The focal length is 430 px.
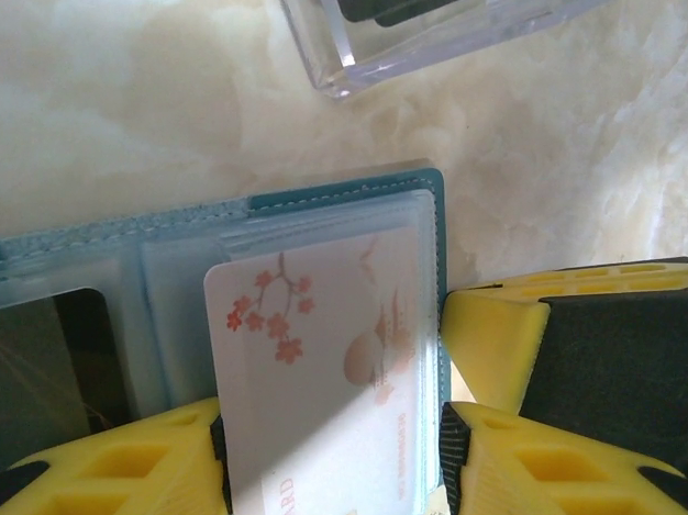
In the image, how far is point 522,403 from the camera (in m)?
0.097

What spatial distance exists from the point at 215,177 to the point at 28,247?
3.4 centimetres

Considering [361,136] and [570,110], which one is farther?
[570,110]

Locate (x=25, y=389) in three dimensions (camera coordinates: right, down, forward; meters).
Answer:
(-0.052, 0.022, 0.069)

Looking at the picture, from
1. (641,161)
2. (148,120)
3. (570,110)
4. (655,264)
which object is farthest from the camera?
(641,161)

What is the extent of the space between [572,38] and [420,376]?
0.130 m

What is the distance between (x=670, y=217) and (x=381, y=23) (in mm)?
234

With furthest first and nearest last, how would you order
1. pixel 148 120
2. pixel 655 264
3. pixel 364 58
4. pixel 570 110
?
pixel 570 110 → pixel 655 264 → pixel 364 58 → pixel 148 120

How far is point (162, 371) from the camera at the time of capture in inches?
3.22

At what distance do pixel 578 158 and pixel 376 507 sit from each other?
146 millimetres

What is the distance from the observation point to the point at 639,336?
0.084 m

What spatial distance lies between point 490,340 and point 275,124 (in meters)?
0.072

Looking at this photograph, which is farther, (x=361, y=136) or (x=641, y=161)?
(x=641, y=161)

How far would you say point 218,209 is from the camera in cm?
8.8

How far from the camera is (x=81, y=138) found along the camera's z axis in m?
0.072

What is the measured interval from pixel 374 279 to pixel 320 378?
0.025 meters

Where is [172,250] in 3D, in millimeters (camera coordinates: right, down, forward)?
(-32, -1, 80)

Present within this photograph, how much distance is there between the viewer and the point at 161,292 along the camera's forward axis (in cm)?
8.0

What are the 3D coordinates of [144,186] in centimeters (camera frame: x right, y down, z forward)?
(-3.7, -1.3, 7.9)

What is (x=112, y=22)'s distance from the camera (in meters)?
0.072

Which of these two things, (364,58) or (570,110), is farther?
(570,110)

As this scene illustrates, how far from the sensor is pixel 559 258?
17.5 centimetres

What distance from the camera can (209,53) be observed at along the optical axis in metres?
0.082
